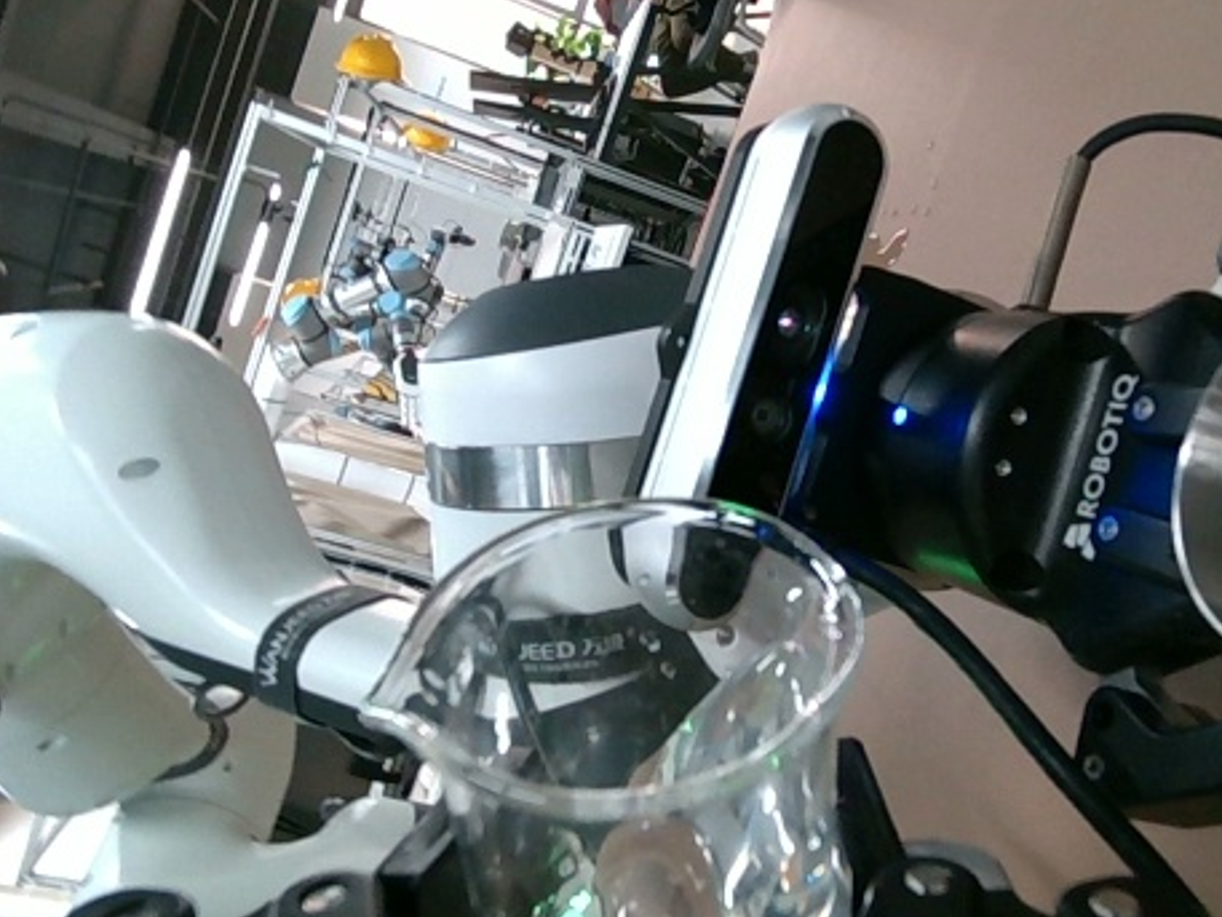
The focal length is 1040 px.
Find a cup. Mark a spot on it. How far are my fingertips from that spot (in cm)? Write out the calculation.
Where the fingertips would meet: at (672, 784), depth ≈ 16.4 cm
Cup: at (619, 691), depth ≈ 14.6 cm
Ahead = object depth - fingertip depth = 14.6 - 16.4 = -1.8 cm
Right of the fingertips ≈ -0.6 cm
Down from the fingertips ≈ -2.0 cm
Straight-line distance = √(ahead² + right² + down²) = √((-1.8)² + (-0.6)² + (-2.0)²) = 2.8 cm
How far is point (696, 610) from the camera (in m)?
0.149
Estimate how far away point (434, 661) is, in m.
0.131
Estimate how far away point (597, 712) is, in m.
0.144
